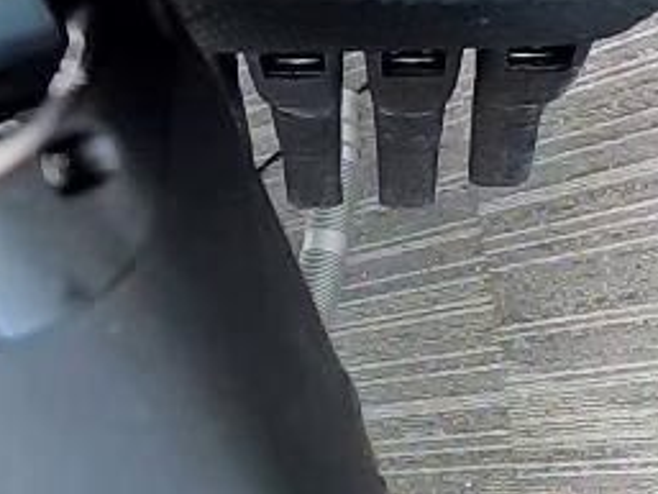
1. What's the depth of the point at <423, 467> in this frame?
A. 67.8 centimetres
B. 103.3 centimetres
A
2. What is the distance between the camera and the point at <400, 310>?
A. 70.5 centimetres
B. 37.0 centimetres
A
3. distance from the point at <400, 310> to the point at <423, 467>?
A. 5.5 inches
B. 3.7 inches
A
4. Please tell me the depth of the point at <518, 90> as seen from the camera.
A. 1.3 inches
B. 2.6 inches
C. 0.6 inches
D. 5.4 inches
D
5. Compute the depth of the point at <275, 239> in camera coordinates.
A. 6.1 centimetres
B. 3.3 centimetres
A
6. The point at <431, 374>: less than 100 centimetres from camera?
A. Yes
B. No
A
